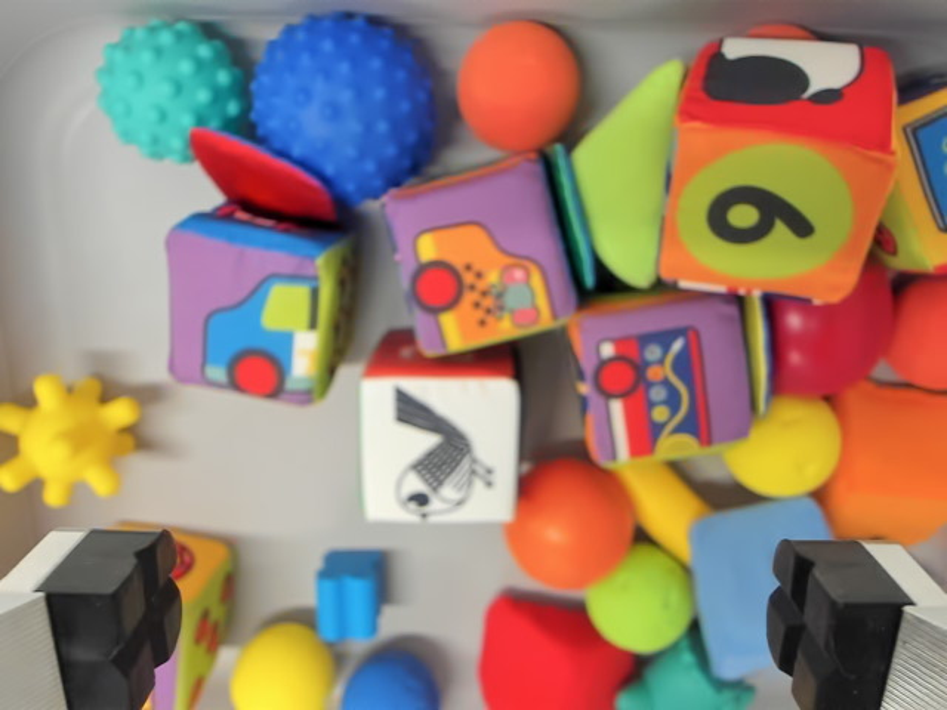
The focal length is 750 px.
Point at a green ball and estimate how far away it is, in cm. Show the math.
Pixel: (641, 598)
Opposite edges: (608, 639), (681, 566)
Apparent size = √((681 - 608)² + (639 - 566)²) = 103 px
Actual size ≈ 5.8 cm
Depth = focal length × actual size / apparent size = 750 × 5.8 / 103 = 42.2 cm
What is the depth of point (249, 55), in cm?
38.7
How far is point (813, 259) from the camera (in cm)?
30.4
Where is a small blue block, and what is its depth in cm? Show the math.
Pixel: (352, 592)
Opposite edges: (315, 596), (381, 596)
Apparent size = 381 - 315 = 66 px
Actual size ≈ 3.8 cm
Depth = focal length × actual size / apparent size = 750 × 3.8 / 66 = 43.2 cm
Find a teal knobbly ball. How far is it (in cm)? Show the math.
Pixel: (169, 86)
Opposite edges: (110, 120), (233, 55)
Apparent size = √((233 - 110)² + (120 - 55)²) = 139 px
Actual size ≈ 6.4 cm
Depth = focal length × actual size / apparent size = 750 × 6.4 / 139 = 34.5 cm
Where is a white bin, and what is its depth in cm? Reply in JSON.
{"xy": [58, 266], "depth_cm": 42.5}
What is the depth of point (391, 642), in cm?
48.5
